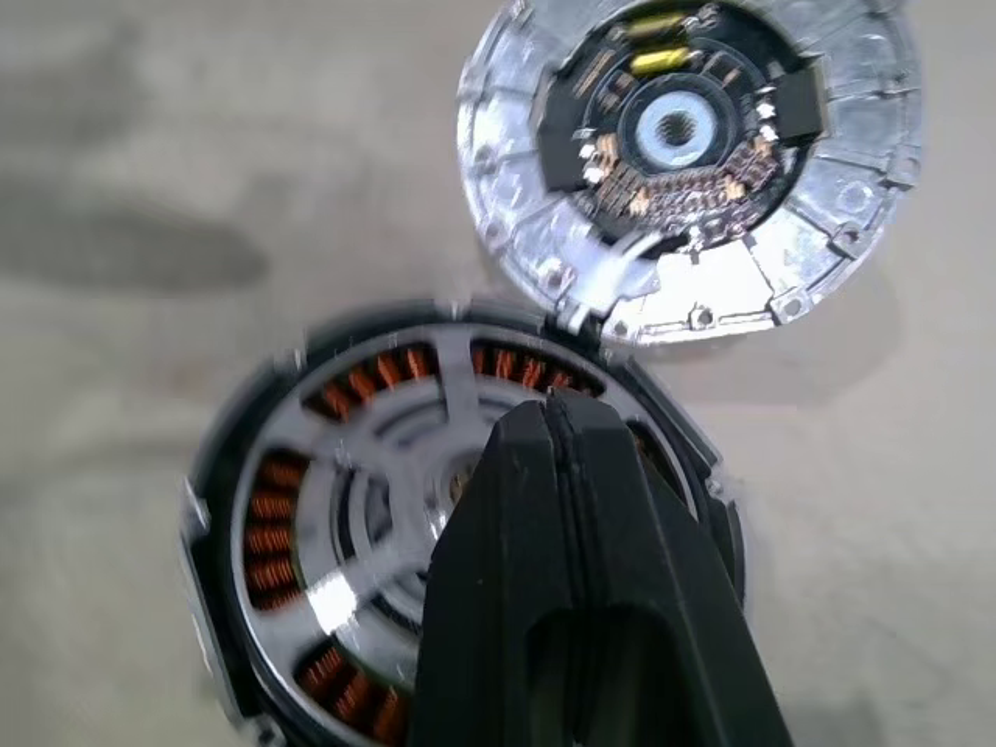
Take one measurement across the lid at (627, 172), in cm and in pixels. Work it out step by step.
True size ≈ 9.1 cm
Edge pixels: (462, 172), (918, 172)
Size in the image = 918 - 462 = 456 px
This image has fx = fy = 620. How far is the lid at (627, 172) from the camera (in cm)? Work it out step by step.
Depth = focal length · true size / size in the image = 620 · 9.1 / 456 = 12.4 cm
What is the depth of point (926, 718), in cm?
11.6
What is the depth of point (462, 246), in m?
0.178
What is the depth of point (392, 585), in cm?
10.8
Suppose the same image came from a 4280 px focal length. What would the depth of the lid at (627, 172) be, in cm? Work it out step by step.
Depth = focal length · true size / size in the image = 4280 · 9.1 / 456 = 85.4 cm
